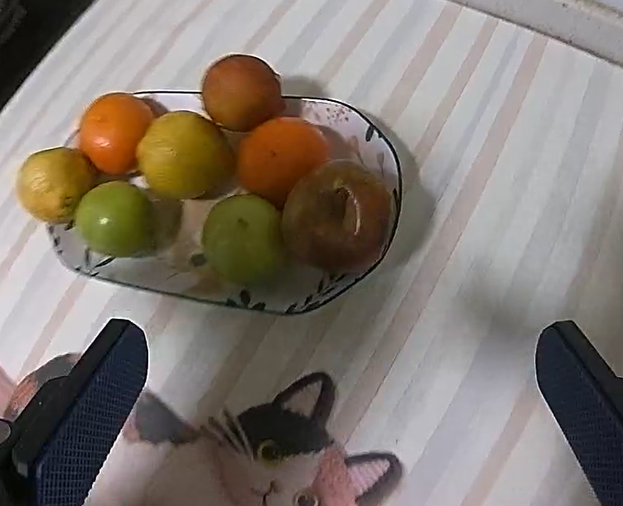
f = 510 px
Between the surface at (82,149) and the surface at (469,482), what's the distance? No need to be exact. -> 354 mm.
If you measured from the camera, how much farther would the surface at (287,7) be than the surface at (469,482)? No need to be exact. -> 148 mm.
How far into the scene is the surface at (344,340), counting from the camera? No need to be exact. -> 329 mm.
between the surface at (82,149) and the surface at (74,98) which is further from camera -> The surface at (74,98).
